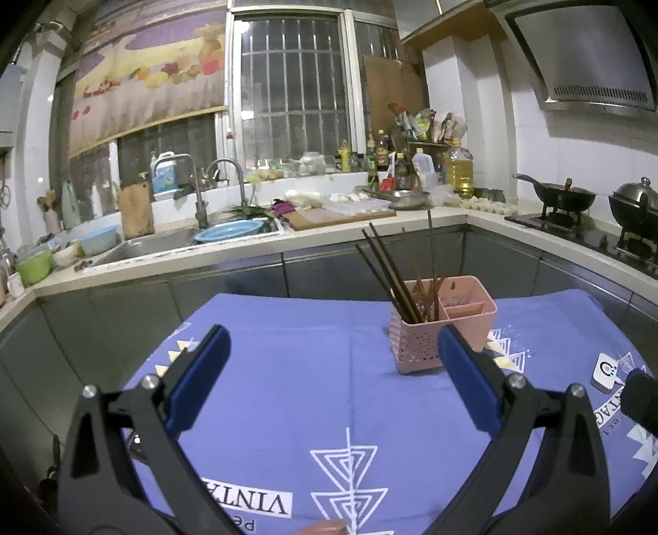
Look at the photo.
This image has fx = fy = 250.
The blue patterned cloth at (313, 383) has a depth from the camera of 36.2 cm.
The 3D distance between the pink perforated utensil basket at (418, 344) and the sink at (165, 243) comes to 96.9 cm.
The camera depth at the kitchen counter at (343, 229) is 79.0 cm.
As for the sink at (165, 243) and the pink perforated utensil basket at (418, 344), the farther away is the sink.
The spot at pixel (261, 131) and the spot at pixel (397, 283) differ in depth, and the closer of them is the spot at pixel (397, 283).
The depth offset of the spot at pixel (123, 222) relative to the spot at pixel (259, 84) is -24.3 cm.
